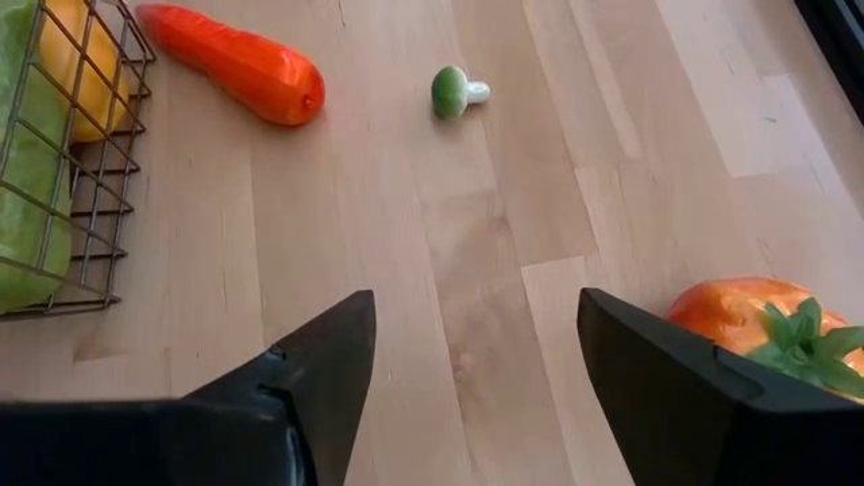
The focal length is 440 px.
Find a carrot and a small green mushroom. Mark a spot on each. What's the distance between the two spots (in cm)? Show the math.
Carrot: pixel (231, 61), depth ≈ 25.1 cm
Small green mushroom: pixel (456, 92), depth ≈ 25.4 cm
Gap across the image ≈ 13.2 cm
Depth gap = 25.4 - 25.1 = 0.3 cm
Straight-line distance = √(gap across the image² + depth gap²) = √(13.2² + 0.3²) = 13.2 cm
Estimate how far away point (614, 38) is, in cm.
29.8
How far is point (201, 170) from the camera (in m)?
0.257
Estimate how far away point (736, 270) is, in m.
0.248
